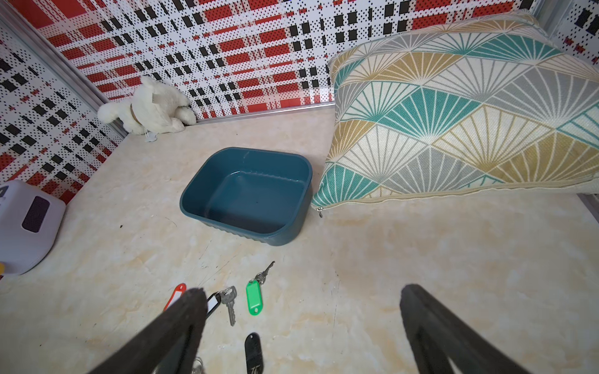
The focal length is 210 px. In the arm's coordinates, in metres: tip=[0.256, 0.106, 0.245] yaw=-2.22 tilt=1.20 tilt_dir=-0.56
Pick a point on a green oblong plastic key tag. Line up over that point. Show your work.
Green oblong plastic key tag: pixel (252, 289)
Spot straight below the gripper: (342, 356)
Offset right in the picture ≈ -0.133 m
Offset up in the picture ≈ 0.080 m
Picture right, in the arm's axes = (cos(yaw), sin(yaw)) = (cos(-2.22), sin(-2.22)) = (-0.605, -0.797)
Picture up, in the arm's axes = (-sin(yaw), cos(yaw)) = (0.797, -0.605)
Move = offset right × picture right + offset up × picture up = -0.133 × (-0.605, -0.797) + 0.080 × (0.797, -0.605) = (0.144, 0.058) m
Goal = tip + move = (0.256, 0.106) + (0.144, 0.058) = (0.400, 0.164) m
Length of the move = √(0.144² + 0.058²) = 0.155 m
Lined up to begin with (within 0.02 m)? 0.155 ≥ 0.02, so no
